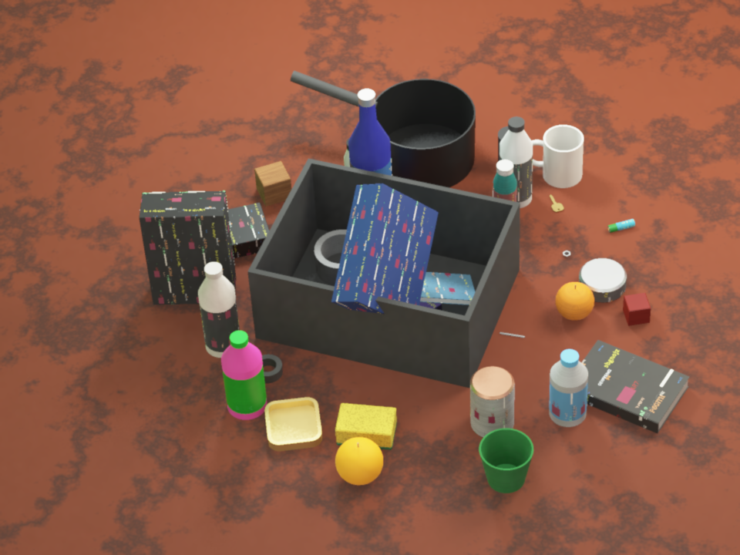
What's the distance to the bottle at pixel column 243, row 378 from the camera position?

From the lens, the bottle at pixel column 243, row 378 is about 3.70 m away.

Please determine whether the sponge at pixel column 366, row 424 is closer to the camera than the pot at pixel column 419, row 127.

yep

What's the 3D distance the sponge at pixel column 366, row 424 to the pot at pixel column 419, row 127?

The actual distance between the sponge at pixel column 366, row 424 and the pot at pixel column 419, row 127 is close to 0.79 m.

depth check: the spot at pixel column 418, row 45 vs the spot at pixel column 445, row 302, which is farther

In this photo, of the spot at pixel column 418, row 45 and the spot at pixel column 445, row 302, the more distant one is the spot at pixel column 418, row 45.

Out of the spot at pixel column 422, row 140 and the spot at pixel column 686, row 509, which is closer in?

Of the spot at pixel column 422, row 140 and the spot at pixel column 686, row 509, the shallower in depth is the spot at pixel column 686, row 509.

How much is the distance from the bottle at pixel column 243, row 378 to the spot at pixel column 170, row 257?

The vector from the bottle at pixel column 243, row 378 to the spot at pixel column 170, row 257 has a length of 0.31 m.

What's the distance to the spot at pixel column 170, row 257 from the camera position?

The estimated depth of the spot at pixel column 170, row 257 from the camera is 3.89 m.

